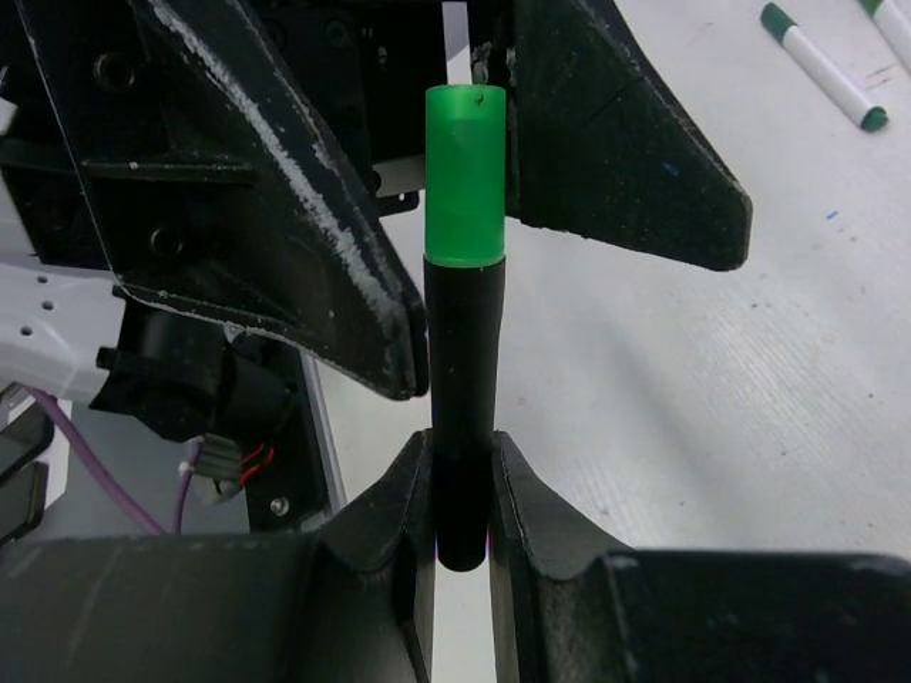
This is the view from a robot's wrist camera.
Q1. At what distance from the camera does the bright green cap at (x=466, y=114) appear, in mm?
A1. 92

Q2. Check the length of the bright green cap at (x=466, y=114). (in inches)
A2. 1.2

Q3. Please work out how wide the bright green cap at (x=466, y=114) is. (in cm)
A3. 1.4

